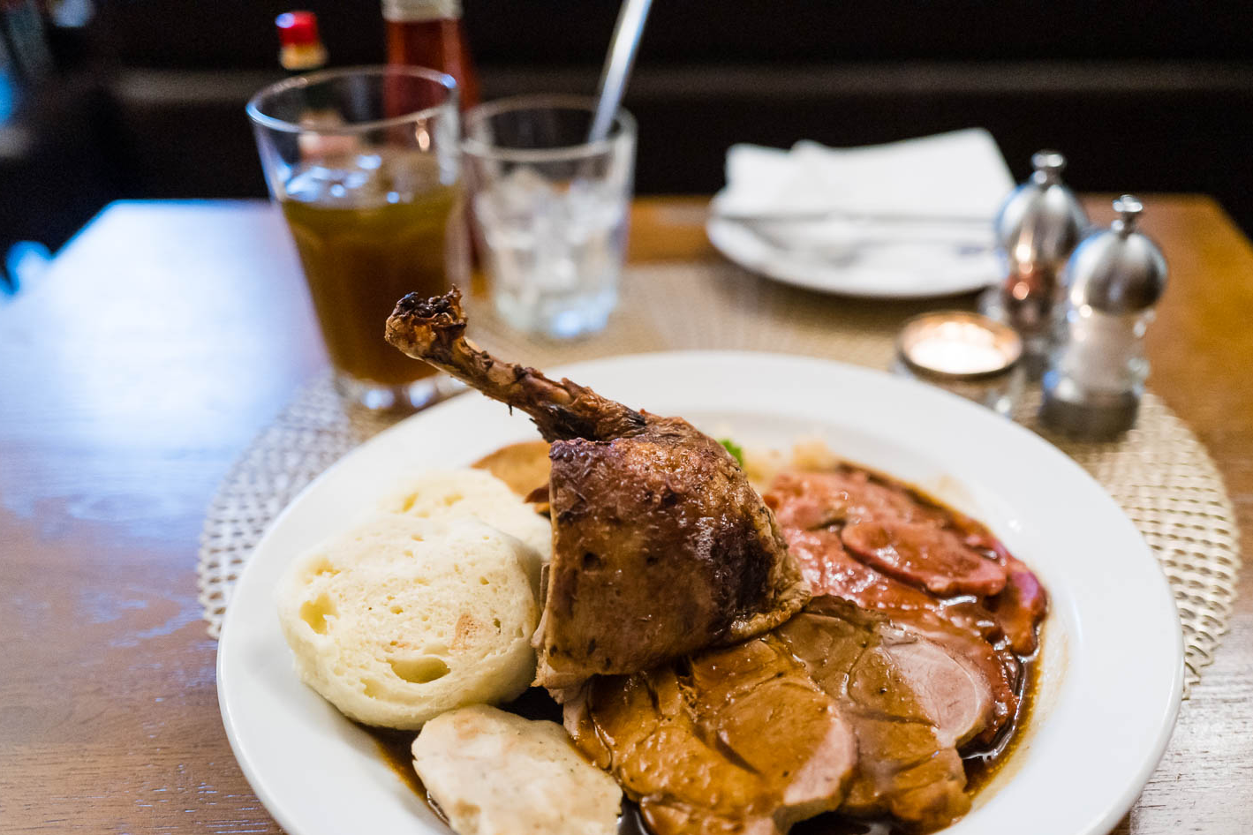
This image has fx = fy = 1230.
how wide would u say the bread dumpling at (414, 617) is
[a] 11 inches
[b] 20 inches
[c] 3 inches
[d] 6 inches
[c] 3 inches
how wide would u say the glass of water at (551, 210) is
(in inches) Roughly is fine.
3 inches
how wide would u say the glass of beer at (368, 212) is
[a] 1 inch
[b] 2 inches
[c] 3 inches
[c] 3 inches
